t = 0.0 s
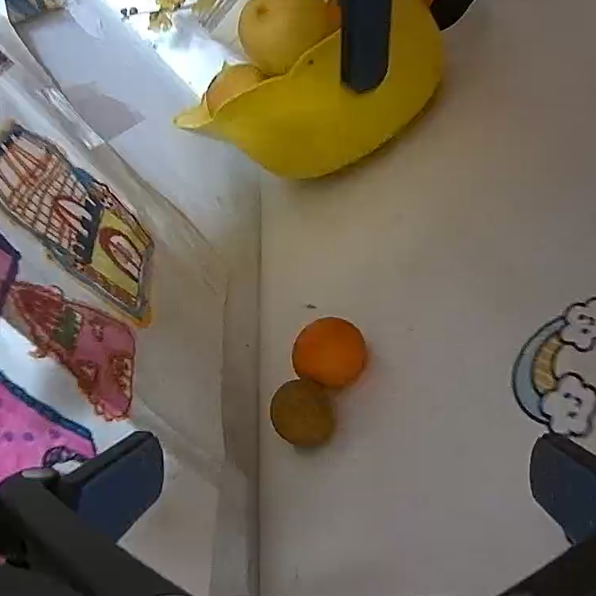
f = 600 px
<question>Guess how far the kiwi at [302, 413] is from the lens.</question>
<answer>~24.3 cm.</answer>
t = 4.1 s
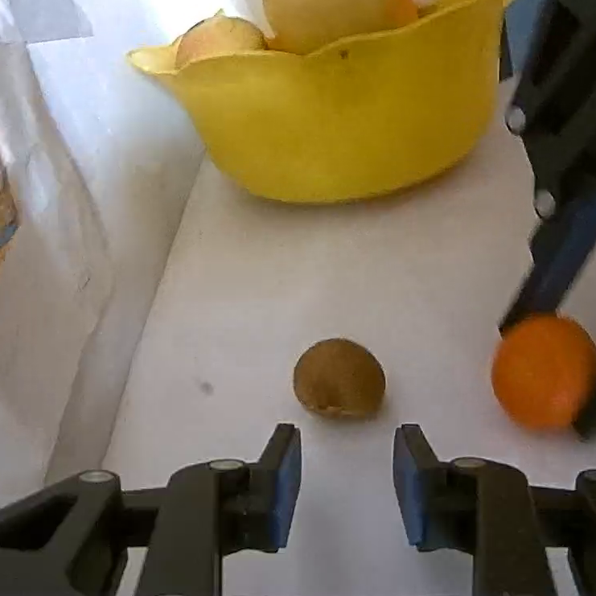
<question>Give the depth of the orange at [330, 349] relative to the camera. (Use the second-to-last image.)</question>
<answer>~25.8 cm.</answer>
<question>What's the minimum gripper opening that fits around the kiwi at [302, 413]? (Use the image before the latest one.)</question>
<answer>~2.8 cm.</answer>
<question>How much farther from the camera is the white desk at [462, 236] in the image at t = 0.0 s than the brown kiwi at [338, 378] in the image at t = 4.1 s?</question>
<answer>10.8 cm.</answer>
